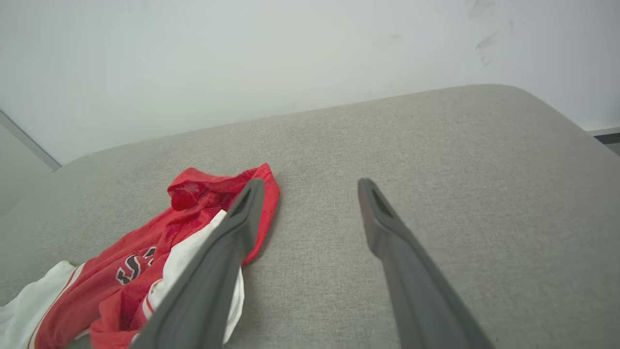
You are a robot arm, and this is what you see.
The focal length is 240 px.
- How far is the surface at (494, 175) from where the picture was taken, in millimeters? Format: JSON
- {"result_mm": 268}
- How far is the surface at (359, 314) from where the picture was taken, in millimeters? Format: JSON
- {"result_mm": 198}
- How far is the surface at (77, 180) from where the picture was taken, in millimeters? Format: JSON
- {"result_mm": 485}
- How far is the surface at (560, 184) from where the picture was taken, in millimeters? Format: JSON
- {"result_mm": 243}
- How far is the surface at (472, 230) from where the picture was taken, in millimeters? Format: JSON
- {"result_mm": 226}
